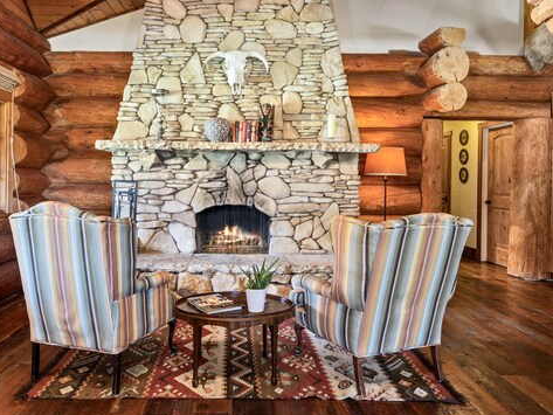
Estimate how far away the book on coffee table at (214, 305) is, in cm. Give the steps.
Edge pixels: (186, 300), (241, 308)
Physical span ≈ 34.6 cm
Span in pixels = √((241 - 186)² + (308 - 300)²) = 56 px
Focal length ≈ 420 px
Depth = focal length × physical span / span in pixels = 420 × 34.6 / 56 = 259.5 cm
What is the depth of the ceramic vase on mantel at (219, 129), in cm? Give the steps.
Edge pixels: (204, 129), (231, 129)
Physical span ≈ 28.8 cm
Span in pixels = 231 - 204 = 27 px
Depth = focal length × physical span / span in pixels = 420 × 28.8 / 27 = 448.0 cm
